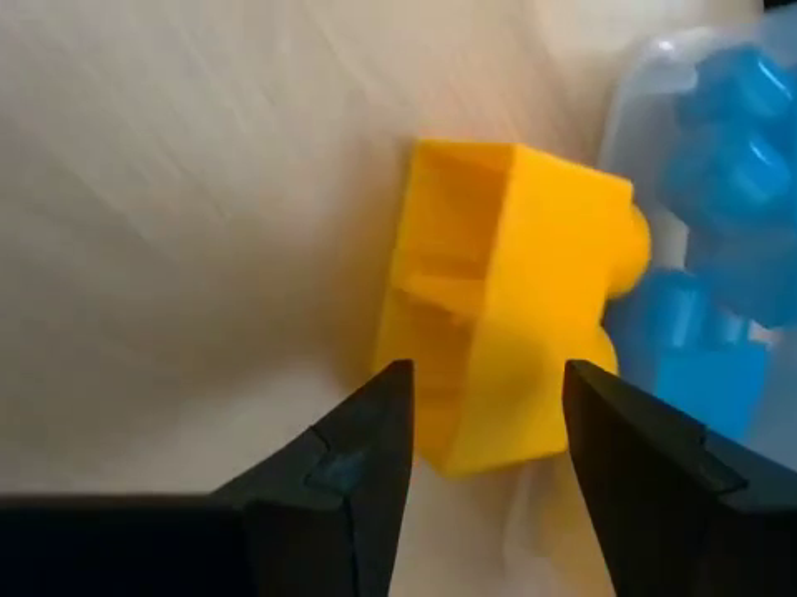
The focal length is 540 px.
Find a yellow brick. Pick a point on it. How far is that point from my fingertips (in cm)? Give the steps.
Where the fingertips would meet: at (495, 391), depth ≈ 10.9 cm
Yellow brick: at (510, 315), depth ≈ 10.5 cm
Ahead = object depth − fingertip depth = 10.5 − 10.9 = -0.4 cm
Right of the fingertips ≈ 0.3 cm
Down from the fingertips ≈ -1.5 cm
Total distance = √(ahead² + right² + down²) = √((-0.4)² + 0.3² + (-1.5)²) = 1.6 cm
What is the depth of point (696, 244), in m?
0.139
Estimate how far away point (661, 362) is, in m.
0.135
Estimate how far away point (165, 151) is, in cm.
8.9
